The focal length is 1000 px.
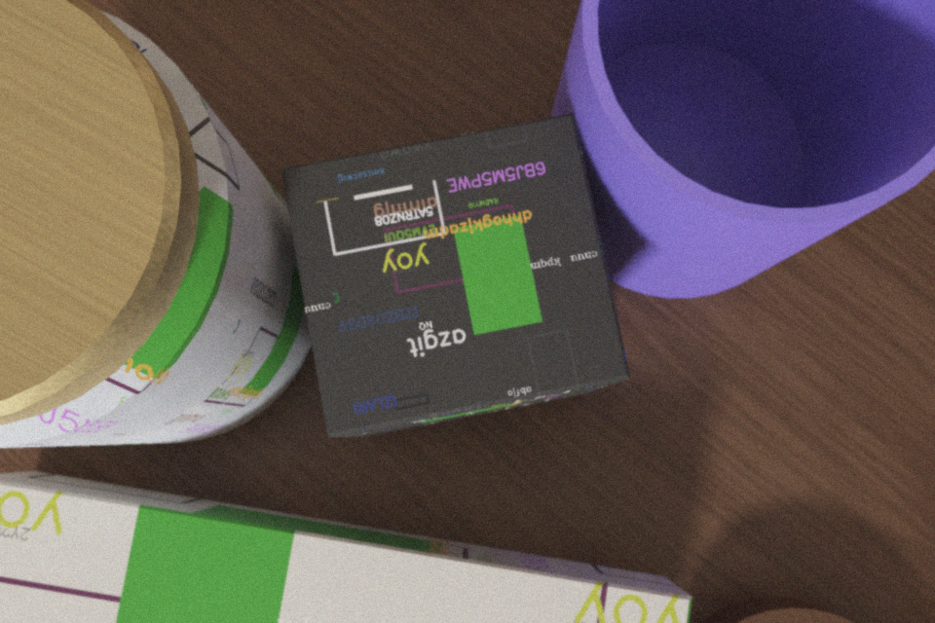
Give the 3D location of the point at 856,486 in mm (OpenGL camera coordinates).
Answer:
(113, -51, -289)

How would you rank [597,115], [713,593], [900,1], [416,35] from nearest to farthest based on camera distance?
[597,115], [900,1], [713,593], [416,35]

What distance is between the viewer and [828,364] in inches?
11.56

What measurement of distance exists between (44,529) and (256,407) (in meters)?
0.061

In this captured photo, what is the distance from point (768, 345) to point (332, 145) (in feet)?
0.469

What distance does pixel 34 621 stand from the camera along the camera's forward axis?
248 mm

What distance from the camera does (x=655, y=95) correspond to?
0.982 ft

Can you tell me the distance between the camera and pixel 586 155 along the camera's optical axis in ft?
0.735

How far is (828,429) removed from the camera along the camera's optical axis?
0.291 m

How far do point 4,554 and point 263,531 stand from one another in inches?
2.56

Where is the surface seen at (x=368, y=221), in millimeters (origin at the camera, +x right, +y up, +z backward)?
(-21, 19, -216)

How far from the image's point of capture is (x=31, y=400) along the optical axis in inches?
6.16

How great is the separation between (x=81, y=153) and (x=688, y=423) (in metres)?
0.191

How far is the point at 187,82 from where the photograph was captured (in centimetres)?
18.2

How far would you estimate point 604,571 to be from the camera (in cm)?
27.3

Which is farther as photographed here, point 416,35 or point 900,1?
point 416,35

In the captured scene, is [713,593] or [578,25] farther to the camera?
[713,593]
